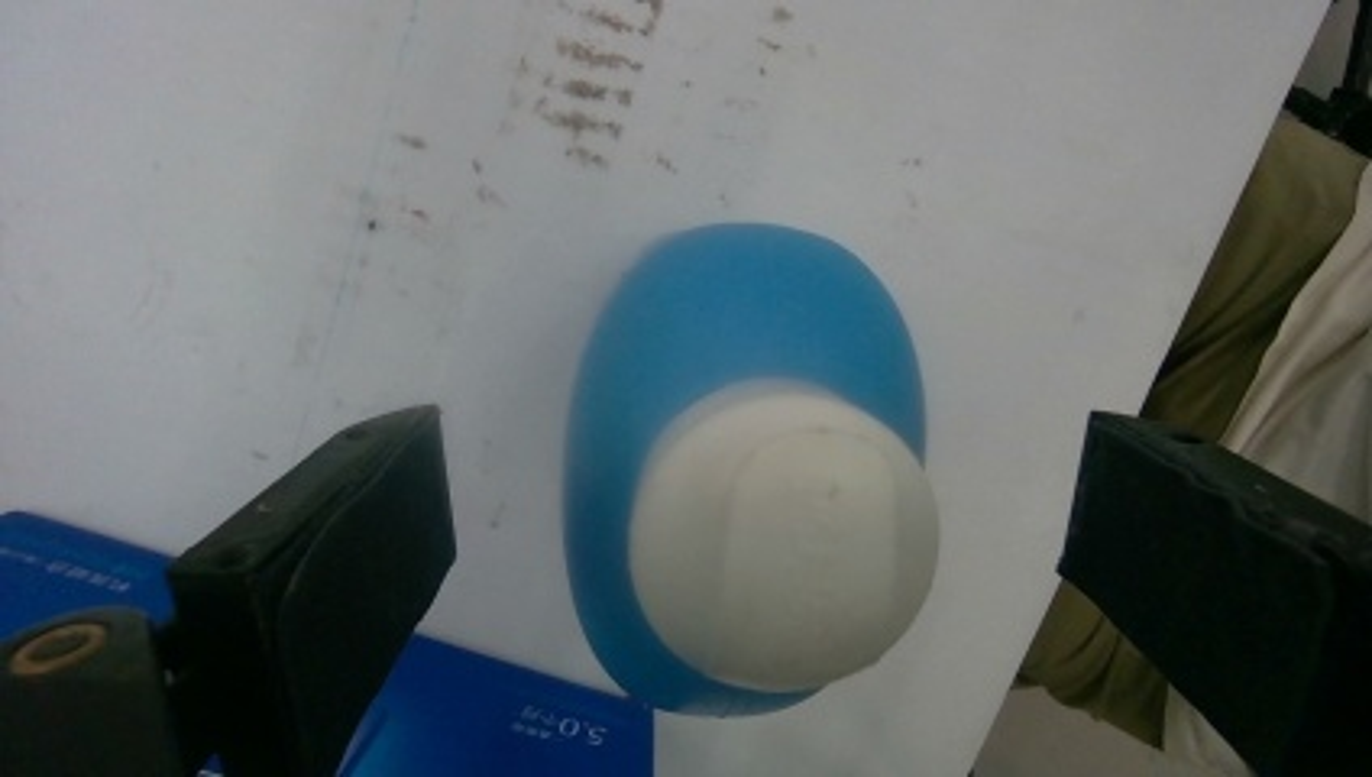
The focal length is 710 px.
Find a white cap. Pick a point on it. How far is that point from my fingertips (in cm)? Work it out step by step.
Where the fingertips would meet: pixel (746, 435), depth: about 11.4 cm
White cap: pixel (784, 529), depth: about 6.5 cm
Forward = object depth - fingertip depth = 6.5 - 11.4 = -4.9 cm
Right of the fingertips: about -0.1 cm
Down from the fingertips: about 0.6 cm
Straight-line distance = sqrt(forward^2 + right^2 + down^2) = sqrt((-4.9)^2 + (-0.1)^2 + 0.6^2) = 4.9 cm
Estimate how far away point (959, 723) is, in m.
0.29
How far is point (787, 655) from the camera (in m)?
0.07
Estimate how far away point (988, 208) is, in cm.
25.6
